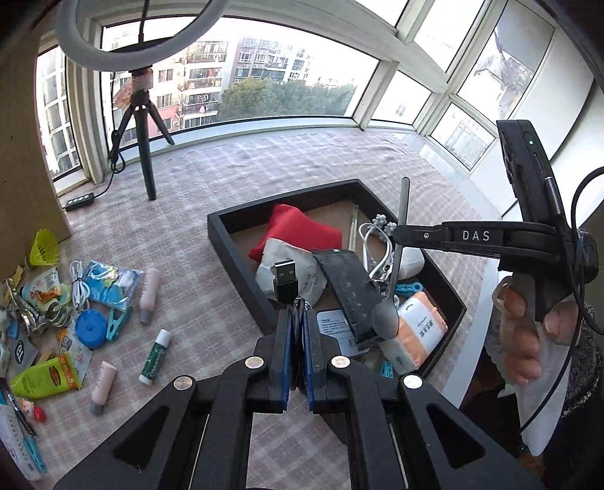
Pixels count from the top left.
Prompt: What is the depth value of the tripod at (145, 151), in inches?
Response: Approximately 11.0 inches.

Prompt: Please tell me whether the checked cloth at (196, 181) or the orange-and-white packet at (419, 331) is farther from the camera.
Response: Looks like the checked cloth.

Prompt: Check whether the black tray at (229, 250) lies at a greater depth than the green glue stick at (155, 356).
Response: Yes

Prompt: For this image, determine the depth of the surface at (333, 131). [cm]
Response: Looks like 69.3 centimetres.

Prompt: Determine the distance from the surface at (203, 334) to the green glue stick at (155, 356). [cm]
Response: Just about 6.7 centimetres.

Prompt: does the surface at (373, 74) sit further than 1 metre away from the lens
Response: No

